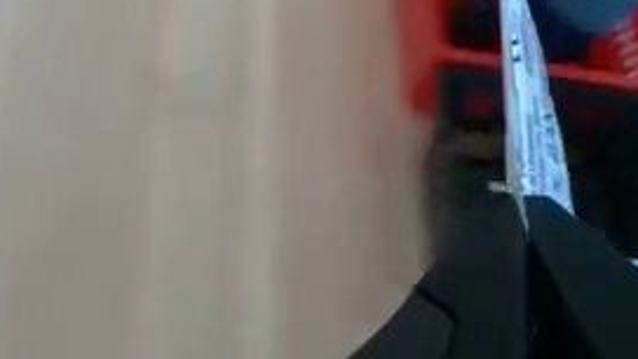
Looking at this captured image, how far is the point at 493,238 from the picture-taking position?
0.288ft

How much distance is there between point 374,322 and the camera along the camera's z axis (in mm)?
277

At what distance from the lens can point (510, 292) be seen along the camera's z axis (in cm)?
7.5

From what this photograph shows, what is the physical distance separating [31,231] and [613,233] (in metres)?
0.221

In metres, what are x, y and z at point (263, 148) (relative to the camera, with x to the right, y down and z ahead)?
(-0.020, -0.012, 0.297)

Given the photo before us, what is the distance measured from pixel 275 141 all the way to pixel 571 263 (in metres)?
0.225

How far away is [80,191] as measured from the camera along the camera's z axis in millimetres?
272

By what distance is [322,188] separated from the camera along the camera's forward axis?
296mm

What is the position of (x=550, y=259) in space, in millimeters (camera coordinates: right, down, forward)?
(25, 9, 82)

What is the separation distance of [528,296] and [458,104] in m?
0.199

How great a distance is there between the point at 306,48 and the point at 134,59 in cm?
6.8

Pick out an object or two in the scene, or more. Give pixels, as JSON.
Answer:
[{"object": "thin flat sachet", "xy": [510, 36]}]

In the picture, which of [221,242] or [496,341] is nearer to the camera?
[496,341]

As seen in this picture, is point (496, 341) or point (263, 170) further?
point (263, 170)

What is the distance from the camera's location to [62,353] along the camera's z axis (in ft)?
0.813

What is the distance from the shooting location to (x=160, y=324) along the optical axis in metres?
0.259

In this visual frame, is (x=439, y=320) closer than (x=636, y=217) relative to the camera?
Yes

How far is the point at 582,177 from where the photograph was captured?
326mm
